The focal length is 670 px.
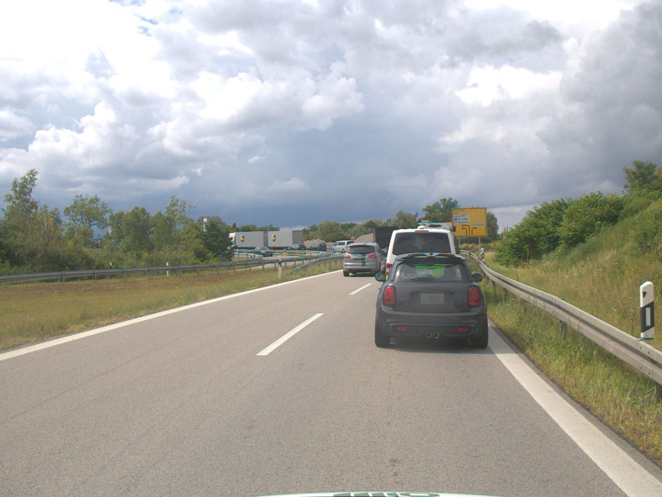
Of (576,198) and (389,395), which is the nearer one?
(389,395)

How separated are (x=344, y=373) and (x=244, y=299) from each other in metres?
11.9

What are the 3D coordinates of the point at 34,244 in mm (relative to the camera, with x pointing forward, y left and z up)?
(56092, 24521, 328)

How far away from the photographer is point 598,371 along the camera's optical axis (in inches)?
305

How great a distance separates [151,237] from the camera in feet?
258

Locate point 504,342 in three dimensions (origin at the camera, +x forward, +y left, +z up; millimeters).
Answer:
(10749, -2809, -1448)

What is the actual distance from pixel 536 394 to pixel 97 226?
6915 centimetres

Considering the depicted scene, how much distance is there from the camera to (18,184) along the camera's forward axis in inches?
2566

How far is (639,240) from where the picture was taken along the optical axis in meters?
24.4

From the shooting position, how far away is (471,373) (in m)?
8.12

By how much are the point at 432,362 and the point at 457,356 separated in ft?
1.80

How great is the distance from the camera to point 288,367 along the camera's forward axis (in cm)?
859

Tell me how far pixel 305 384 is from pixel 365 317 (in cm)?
699

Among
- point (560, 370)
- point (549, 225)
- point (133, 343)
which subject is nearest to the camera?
point (560, 370)

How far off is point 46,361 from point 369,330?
553cm

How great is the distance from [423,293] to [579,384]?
3.17m

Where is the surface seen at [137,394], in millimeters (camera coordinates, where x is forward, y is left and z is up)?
(7012, 2005, -1444)

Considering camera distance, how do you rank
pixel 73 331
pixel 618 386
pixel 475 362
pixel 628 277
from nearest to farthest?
1. pixel 618 386
2. pixel 475 362
3. pixel 73 331
4. pixel 628 277

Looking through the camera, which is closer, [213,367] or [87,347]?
[213,367]

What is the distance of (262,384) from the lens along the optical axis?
7.46m

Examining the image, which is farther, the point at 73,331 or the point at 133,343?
the point at 73,331

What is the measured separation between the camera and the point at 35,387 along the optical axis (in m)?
7.47

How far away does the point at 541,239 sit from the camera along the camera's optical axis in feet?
175
